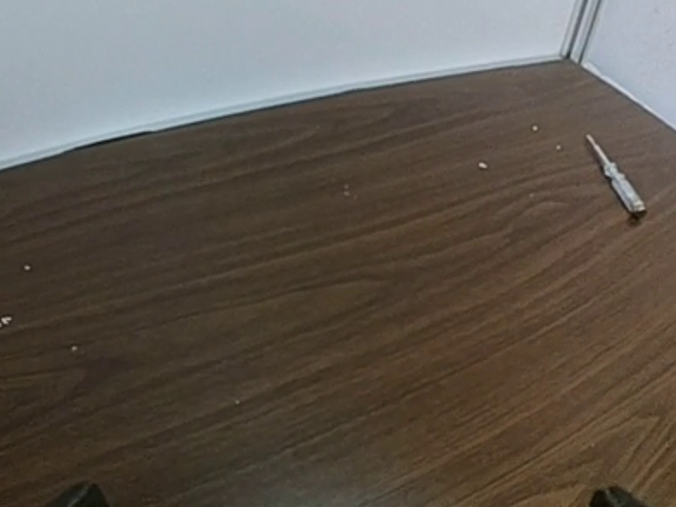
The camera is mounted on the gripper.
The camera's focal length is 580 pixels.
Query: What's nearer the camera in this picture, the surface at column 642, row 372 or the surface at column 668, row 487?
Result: The surface at column 668, row 487
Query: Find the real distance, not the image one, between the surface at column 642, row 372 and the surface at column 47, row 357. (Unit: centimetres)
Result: 38.9 cm
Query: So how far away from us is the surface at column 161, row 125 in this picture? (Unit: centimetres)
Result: 51.6 cm
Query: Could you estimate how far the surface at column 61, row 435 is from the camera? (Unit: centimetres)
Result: 28.6 cm
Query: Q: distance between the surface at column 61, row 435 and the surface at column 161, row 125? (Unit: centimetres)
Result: 31.8 cm
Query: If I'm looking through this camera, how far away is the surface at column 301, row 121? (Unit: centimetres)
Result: 54.1 cm
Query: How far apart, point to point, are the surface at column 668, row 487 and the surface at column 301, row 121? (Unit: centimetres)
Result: 43.3 cm
